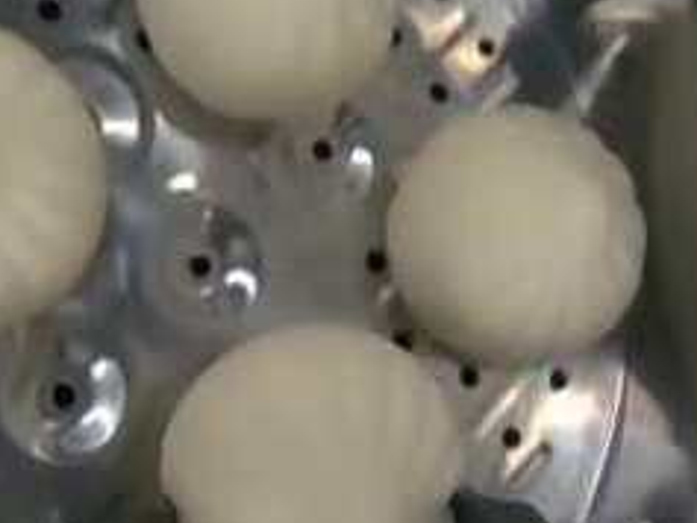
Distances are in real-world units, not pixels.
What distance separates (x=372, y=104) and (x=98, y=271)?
0.096 metres

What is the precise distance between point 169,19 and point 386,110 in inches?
3.24

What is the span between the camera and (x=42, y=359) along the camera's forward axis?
9.66 inches

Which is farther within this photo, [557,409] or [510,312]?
[557,409]

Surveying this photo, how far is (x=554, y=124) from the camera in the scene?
0.884ft

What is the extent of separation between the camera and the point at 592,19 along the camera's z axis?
0.979 feet

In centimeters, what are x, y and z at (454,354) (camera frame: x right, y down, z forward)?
(2.9, 2.6, 26.9)

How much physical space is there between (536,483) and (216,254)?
113 mm

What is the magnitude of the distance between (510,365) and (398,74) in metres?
0.094

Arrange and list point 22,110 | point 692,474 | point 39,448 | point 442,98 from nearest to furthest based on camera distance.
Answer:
point 22,110 → point 39,448 → point 692,474 → point 442,98

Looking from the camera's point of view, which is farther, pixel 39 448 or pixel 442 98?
pixel 442 98

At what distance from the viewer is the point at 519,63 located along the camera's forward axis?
1.003ft

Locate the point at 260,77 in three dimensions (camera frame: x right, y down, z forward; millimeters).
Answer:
(-21, -44, 233)

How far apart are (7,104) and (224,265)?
0.259 ft

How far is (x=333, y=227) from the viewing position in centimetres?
28.0

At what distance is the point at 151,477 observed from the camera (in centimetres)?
24.9

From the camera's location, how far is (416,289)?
261 millimetres

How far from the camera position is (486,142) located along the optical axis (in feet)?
0.857

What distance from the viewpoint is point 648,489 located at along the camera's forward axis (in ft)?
0.921

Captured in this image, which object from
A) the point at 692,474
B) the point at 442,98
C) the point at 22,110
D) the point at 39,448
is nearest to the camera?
the point at 22,110

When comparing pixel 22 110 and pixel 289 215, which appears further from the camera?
pixel 289 215

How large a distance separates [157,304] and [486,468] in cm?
10.5

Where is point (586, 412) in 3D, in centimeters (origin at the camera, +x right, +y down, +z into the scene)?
(6.9, 4.4, 28.7)
